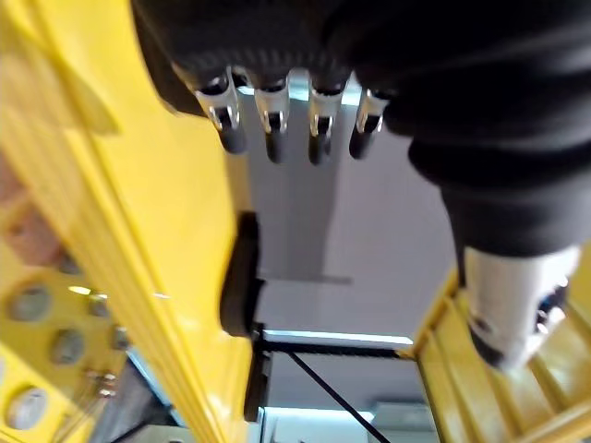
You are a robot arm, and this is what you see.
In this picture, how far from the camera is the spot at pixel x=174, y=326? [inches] 13.4in
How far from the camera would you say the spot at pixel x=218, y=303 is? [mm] 477mm
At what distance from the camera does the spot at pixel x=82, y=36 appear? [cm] 17.0cm
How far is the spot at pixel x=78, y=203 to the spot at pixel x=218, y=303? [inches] 11.0in
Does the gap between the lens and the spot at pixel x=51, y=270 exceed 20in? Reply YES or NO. YES
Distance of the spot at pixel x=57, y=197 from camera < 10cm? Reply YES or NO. NO
